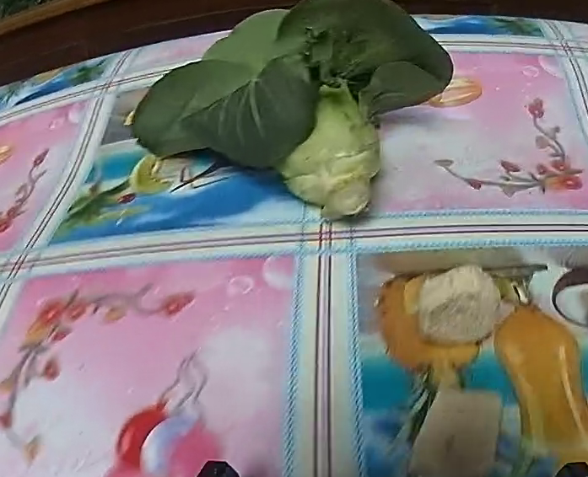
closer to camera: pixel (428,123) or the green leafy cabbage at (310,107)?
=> That's the green leafy cabbage at (310,107).
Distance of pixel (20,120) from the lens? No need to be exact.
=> Maybe 12 inches.
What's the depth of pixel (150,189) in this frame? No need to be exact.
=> I'd say 10 inches.
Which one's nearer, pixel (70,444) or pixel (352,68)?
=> It's pixel (70,444).
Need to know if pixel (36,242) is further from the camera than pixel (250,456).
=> yes
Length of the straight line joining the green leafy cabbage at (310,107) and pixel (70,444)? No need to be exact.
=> Straight line: 5 inches.
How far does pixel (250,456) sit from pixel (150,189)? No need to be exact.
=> roughly 6 inches
